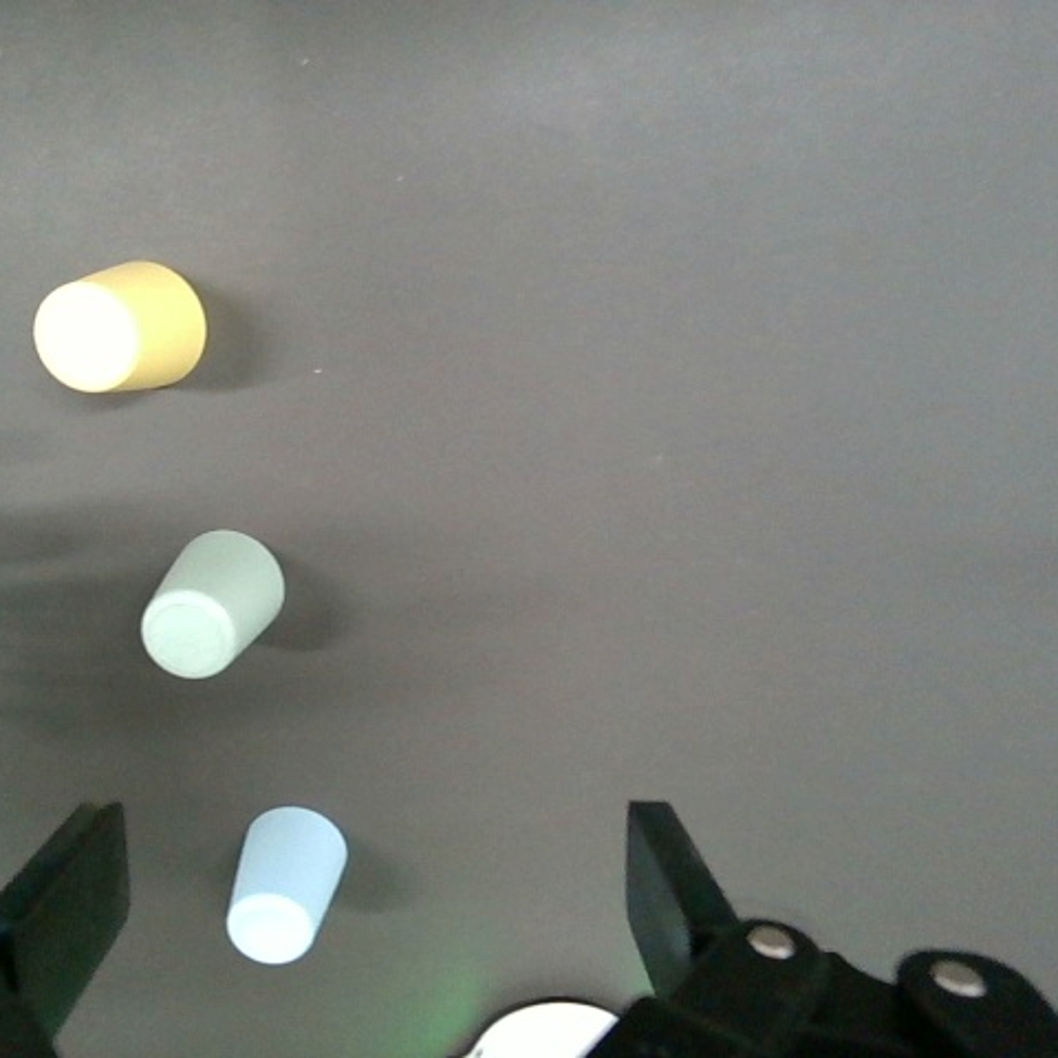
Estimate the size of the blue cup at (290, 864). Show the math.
Actual span ≈ 10.7 cm
Endpoints: (258, 962), (309, 810)
Span in pixels = sqrt((309 - 258)^2 + (962 - 810)^2) = 160 px
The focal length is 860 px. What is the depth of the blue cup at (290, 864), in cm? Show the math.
Distance = focal length * actual span / span in pixels = 860 * 10.7 / 160 = 57.5 cm
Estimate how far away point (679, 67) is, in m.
0.462
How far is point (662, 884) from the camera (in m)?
0.126
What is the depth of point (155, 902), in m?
0.662
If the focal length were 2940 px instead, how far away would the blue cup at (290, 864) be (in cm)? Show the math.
Distance = focal length * actual span / span in pixels = 2940 * 10.7 / 160 = 196.6 cm
